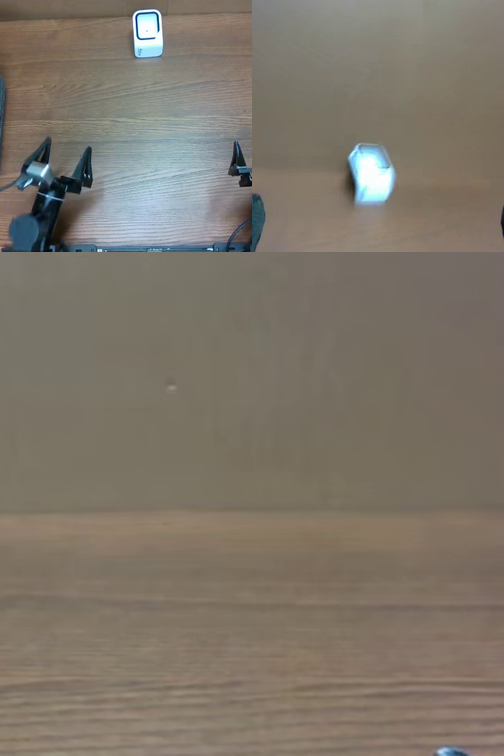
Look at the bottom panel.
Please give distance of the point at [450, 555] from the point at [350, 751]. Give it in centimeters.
They're about 26.6 cm apart.
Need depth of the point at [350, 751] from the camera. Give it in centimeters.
It's roughly 36.7 cm from the lens.
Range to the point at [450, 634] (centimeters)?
Maybe 48.4 cm.
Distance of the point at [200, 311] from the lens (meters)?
It's 0.586 m away.
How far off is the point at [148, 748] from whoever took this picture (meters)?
The point at [148, 748] sits about 0.349 m away.
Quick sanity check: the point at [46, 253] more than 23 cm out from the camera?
Yes
